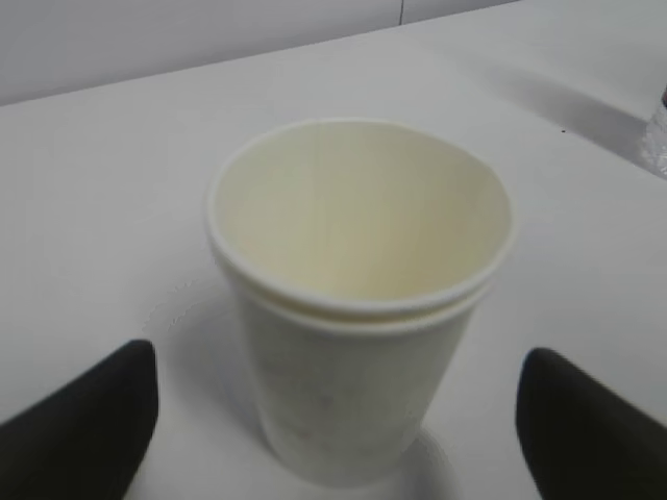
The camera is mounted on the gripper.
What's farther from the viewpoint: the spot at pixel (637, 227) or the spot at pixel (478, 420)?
spot at pixel (637, 227)
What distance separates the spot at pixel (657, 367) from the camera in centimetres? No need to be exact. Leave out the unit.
18
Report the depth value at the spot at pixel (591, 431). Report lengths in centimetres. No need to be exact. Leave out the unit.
9
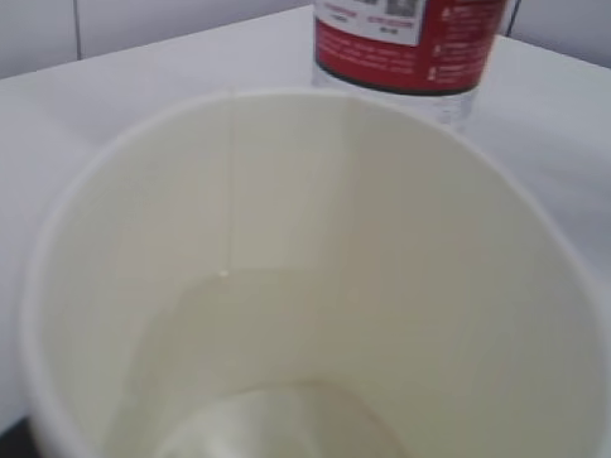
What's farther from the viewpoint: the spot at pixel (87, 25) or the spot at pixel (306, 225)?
spot at pixel (87, 25)
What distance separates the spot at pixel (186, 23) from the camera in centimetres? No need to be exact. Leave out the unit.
52
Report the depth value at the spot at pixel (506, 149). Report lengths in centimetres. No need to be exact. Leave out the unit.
41
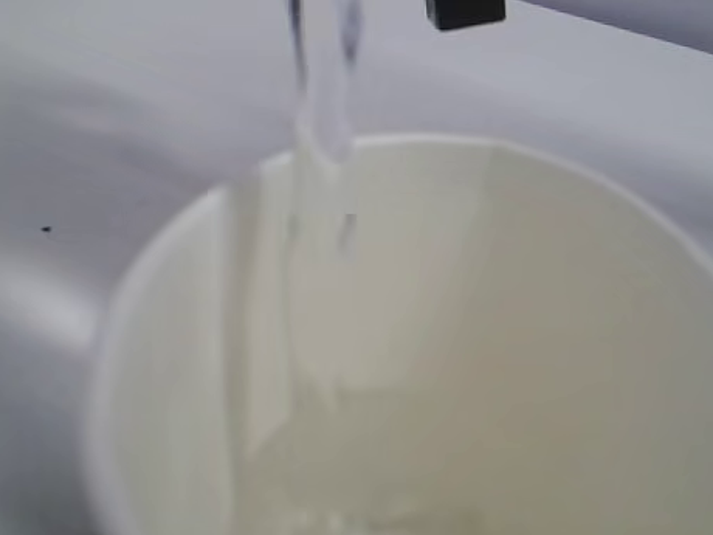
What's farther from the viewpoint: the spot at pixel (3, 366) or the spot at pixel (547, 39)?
spot at pixel (547, 39)
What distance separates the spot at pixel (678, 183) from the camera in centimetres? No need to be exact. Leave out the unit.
34
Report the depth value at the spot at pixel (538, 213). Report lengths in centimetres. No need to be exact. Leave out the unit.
11
